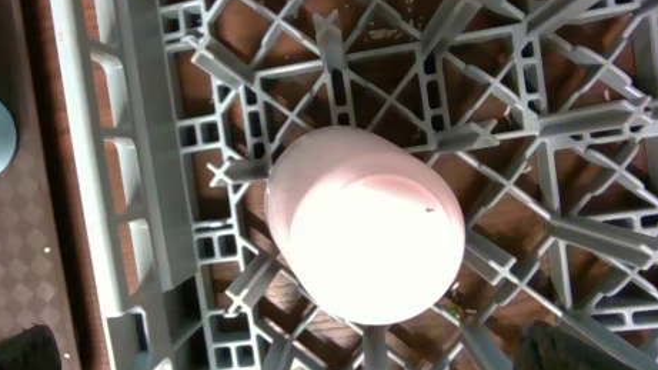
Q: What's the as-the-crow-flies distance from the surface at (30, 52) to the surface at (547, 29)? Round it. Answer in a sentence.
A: The distance is about 30 centimetres.
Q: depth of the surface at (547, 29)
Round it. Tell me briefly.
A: Roughly 24 centimetres.
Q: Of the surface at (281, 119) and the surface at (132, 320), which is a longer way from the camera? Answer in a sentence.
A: It's the surface at (281, 119).
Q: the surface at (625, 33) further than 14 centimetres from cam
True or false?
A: true
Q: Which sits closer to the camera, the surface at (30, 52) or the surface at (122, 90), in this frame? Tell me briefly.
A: Looks like the surface at (122, 90).
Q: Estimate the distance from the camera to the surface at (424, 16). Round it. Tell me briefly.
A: Close to 26 centimetres.
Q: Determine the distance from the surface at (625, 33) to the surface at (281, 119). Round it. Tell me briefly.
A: 18 centimetres
